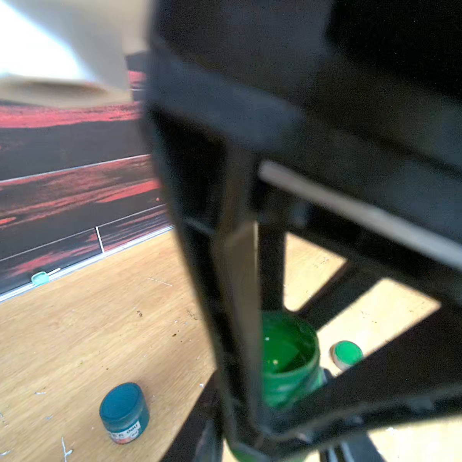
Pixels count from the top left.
> Which direction and how far sideways to align the fingertips with the blue jar at x=124, y=412? Reply in plain English.
The side-to-side move that centers the gripper on the blue jar at x=124, y=412 is 4.6 in to the left.
> how far is the blue jar at x=124, y=412 in front of gripper along the direction its pointing
Reply in plain English.
To be level with the blue jar at x=124, y=412, the gripper must still advance 2.6 in.
> What up/down adjustment of the end effector, in its own frame, centers it on the blue jar at x=124, y=412? Reply in plain English.
Measured in the wrist cam image, the blue jar at x=124, y=412's vertical distance from the end effector's aim line is 5.2 in down.
